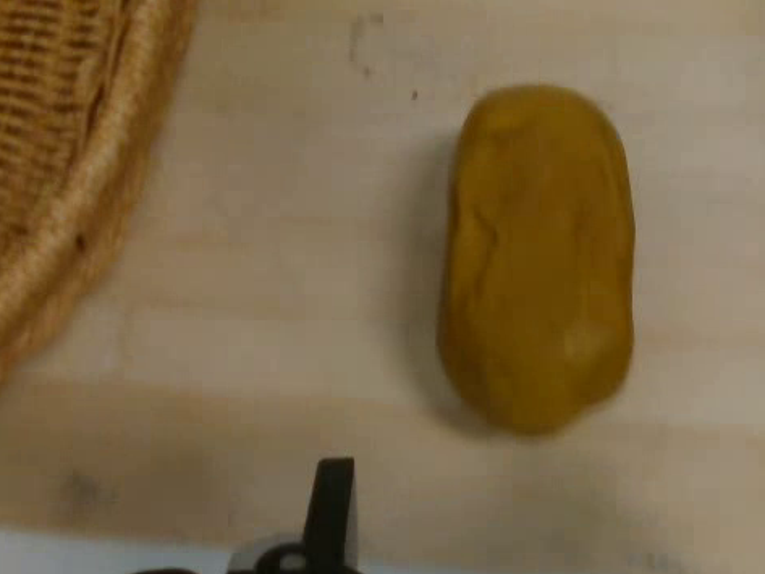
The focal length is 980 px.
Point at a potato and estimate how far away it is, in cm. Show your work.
Position in the image: (540, 254)
Edge pixels: (533, 435), (538, 85)
Size in pixels = √((538 − 533)² + (435 − 85)²) = 350 px
Physical size ≈ 8.9 cm
Depth = focal length × physical size / size in pixels = 980 × 8.9 / 350 = 24.9 cm
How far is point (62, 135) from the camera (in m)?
0.289
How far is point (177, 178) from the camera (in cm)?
30.0
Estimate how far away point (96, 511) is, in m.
0.276
